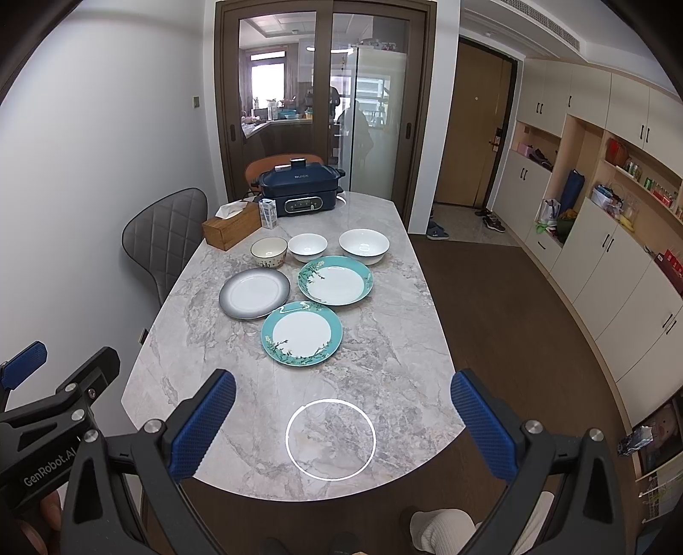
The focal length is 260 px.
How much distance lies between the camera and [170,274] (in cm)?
111.9

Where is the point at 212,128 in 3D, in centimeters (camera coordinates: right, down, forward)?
(-106.5, -139.5, 164.0)

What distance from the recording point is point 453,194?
3351mm

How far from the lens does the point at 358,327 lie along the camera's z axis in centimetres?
69.6

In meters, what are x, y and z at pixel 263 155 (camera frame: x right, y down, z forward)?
(-0.707, -1.291, 2.067)

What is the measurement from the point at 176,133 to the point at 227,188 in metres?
0.86

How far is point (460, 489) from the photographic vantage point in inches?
38.27

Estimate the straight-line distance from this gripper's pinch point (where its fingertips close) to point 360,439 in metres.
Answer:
0.44

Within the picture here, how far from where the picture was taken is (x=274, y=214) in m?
1.02

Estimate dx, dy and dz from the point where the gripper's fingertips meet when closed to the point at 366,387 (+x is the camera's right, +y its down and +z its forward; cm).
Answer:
(5.8, 17.0, 44.1)

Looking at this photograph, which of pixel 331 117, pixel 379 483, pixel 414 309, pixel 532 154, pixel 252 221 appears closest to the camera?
pixel 379 483

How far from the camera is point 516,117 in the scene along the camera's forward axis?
233.5 centimetres

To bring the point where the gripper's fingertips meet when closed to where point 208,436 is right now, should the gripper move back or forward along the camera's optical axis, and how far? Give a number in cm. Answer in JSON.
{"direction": "back", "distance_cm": 4.4}

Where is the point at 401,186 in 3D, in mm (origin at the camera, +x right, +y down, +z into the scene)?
(589, -1066, 2320)

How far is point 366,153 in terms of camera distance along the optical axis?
219.4 cm

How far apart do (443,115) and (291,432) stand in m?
2.44

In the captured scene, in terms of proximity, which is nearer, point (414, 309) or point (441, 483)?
point (414, 309)

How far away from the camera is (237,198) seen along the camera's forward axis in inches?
87.79

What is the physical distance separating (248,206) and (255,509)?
140.3 cm

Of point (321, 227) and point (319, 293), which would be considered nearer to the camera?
point (319, 293)

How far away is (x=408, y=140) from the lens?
1998 millimetres

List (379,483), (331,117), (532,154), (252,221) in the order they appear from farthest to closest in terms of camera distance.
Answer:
(532,154)
(331,117)
(252,221)
(379,483)

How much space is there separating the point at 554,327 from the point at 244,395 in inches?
98.21

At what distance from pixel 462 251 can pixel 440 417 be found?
2.35 metres

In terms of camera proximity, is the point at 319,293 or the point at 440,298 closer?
the point at 319,293

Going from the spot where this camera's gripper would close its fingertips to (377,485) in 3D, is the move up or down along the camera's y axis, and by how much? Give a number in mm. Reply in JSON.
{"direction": "down", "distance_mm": 330}

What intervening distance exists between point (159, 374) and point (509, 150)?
4.25m
